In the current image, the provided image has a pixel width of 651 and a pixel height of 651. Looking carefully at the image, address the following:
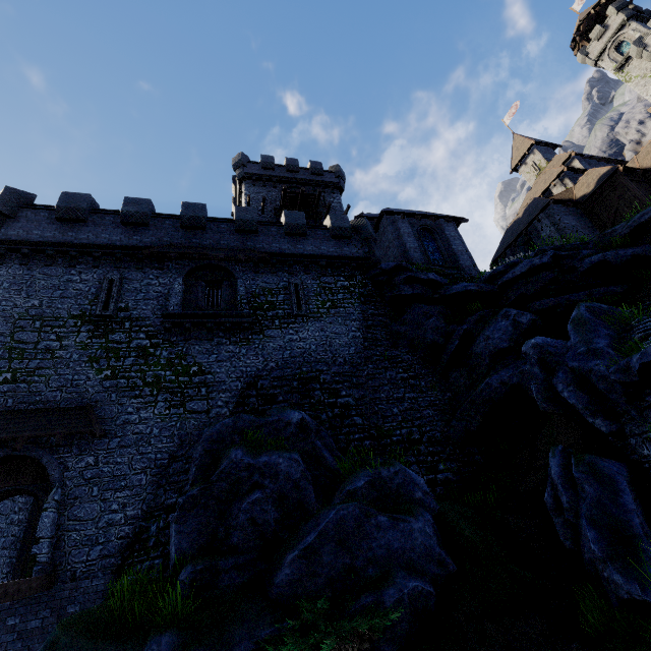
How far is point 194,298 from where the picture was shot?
17.3 m

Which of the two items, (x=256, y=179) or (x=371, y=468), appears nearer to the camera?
(x=371, y=468)

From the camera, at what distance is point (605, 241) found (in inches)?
671

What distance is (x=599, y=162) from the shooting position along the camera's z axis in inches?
1291

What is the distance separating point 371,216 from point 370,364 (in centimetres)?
1666

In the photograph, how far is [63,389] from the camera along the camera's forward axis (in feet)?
43.4

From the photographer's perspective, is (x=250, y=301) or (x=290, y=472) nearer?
(x=290, y=472)

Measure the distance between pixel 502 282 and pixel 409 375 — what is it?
7.28 meters

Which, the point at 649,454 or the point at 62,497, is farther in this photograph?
the point at 62,497

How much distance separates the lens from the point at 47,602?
32.4ft

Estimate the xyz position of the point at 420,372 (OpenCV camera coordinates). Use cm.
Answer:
(490, 244, 1677)

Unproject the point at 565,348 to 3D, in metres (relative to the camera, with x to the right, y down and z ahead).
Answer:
(8.12, 0.78, 11.04)

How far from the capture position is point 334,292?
1920cm

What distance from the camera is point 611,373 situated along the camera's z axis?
760cm

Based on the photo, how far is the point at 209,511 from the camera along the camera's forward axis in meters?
9.31

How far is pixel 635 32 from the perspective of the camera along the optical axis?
42.9 metres

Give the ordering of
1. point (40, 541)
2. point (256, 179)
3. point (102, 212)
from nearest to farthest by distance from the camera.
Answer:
point (40, 541) < point (102, 212) < point (256, 179)

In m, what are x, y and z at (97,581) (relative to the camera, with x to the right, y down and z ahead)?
(-7.28, 8.15, 10.38)

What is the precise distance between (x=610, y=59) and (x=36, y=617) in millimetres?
76082

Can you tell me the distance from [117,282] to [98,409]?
6467 mm

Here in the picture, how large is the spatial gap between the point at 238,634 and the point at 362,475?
4.79m

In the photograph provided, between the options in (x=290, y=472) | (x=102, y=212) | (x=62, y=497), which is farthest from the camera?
(x=102, y=212)

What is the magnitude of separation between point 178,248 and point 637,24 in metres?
65.6
